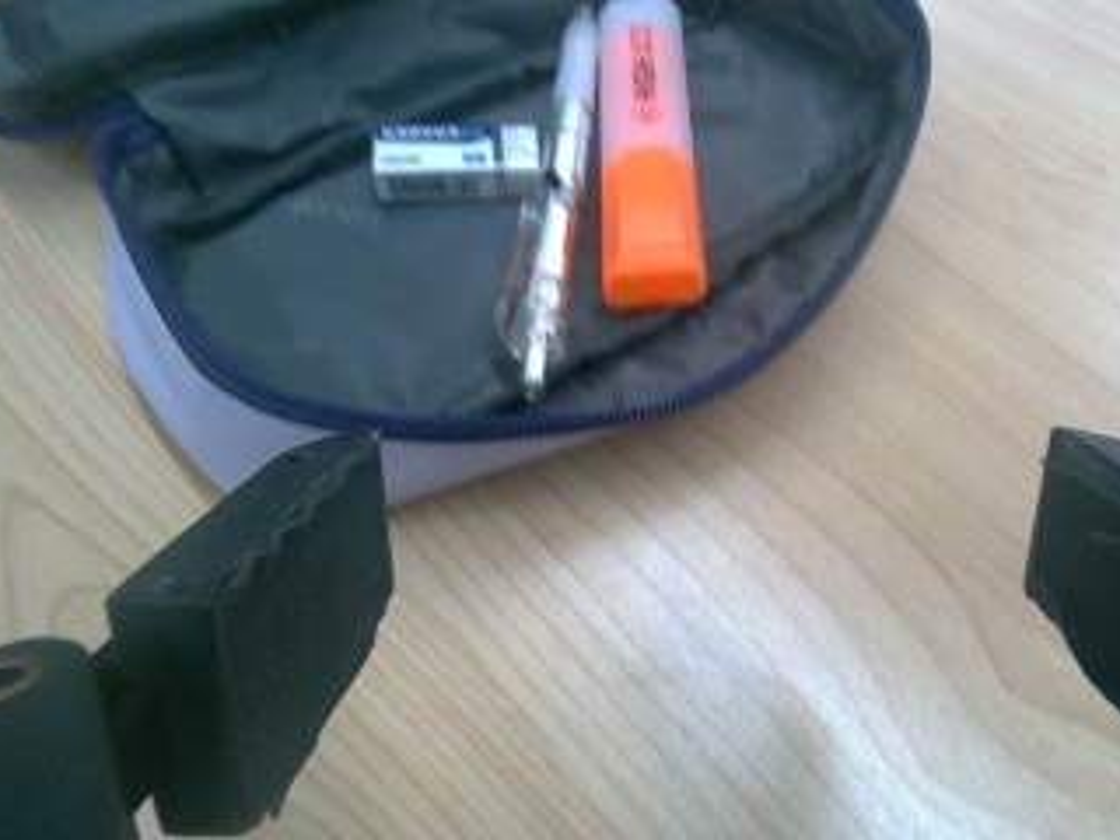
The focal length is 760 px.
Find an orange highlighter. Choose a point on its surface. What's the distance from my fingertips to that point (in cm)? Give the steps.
Where the fingertips would meet: pixel (702, 463), depth ≈ 11.2 cm
Orange highlighter: pixel (652, 197), depth ≈ 18.1 cm
Ahead = object depth - fingertip depth = 18.1 - 11.2 = 6.9 cm
Right of the fingertips ≈ -0.6 cm
Down from the fingertips ≈ -5.9 cm
Total distance = √(ahead² + right² + down²) = √(6.9² + (-0.6)² + (-5.9)²) = 9.1 cm
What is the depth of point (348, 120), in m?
0.214
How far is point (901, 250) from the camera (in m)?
0.214
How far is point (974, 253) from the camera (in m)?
0.215
